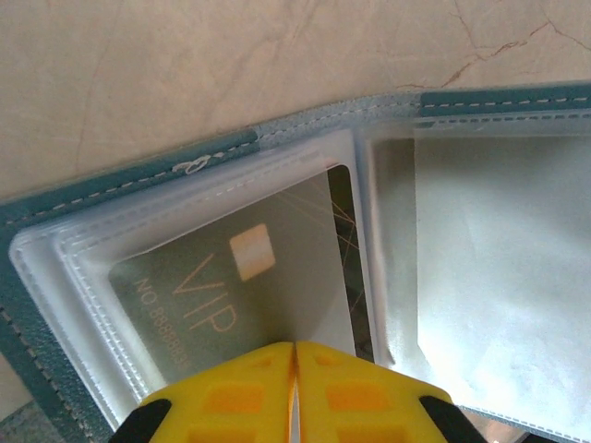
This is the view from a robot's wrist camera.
What's the camera's distance to the credit cards at (240,286)? Say it as you would aloud. Eighty millimetres.
Tell me the distance between the camera and the card holder at (138,180). Say it as you would aloud. Sixty-nine millimetres.
What is the depth value of the table at (231,65)? Say it as you would aloud. Seventy-three millimetres.
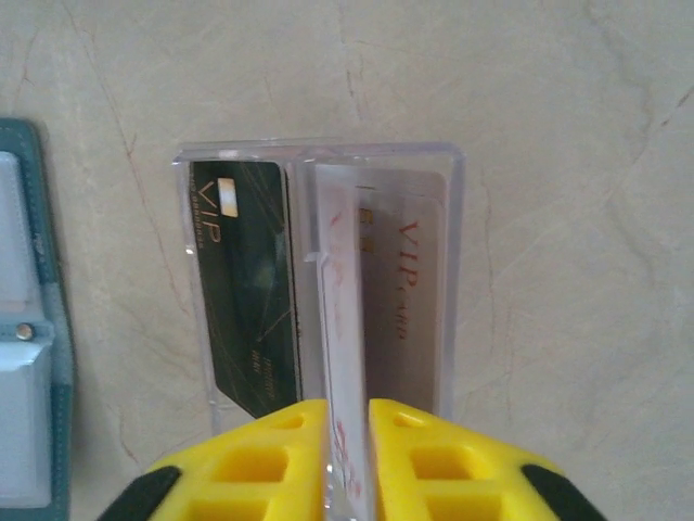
What's the camera's distance to the surface at (421,114)? Say it as you would aloud. One hundred forty-five millimetres.
Tell me the distance between the camera and the surface at (194,52). Say it as you would aloud. One hundred thirty-nine millimetres.
What is the depth value of the dark card at (247,292)? Say it as you would aloud. One hundred twenty-seven millimetres.
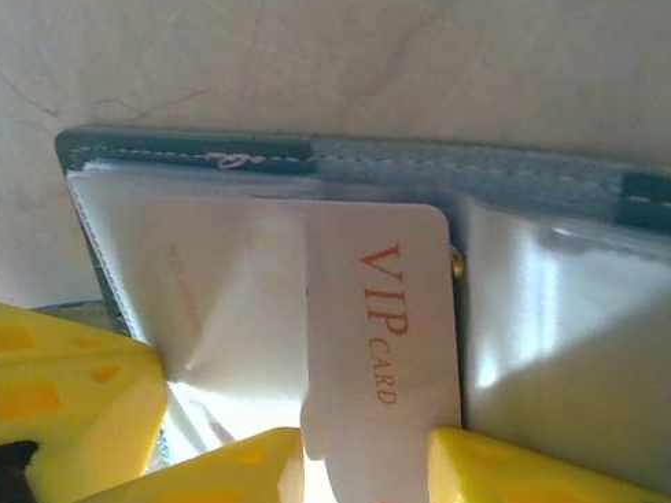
What's the camera's distance to the white credit card at (386,333)? Say it as you would aloud. Eighty-three millimetres.
Tell me the distance between the camera and the surface at (13,311). Say it as you would aloud. One hundred twelve millimetres.
What is the depth value of the surface at (183,51)? Say it as you would aloud. Eighty-six millimetres.
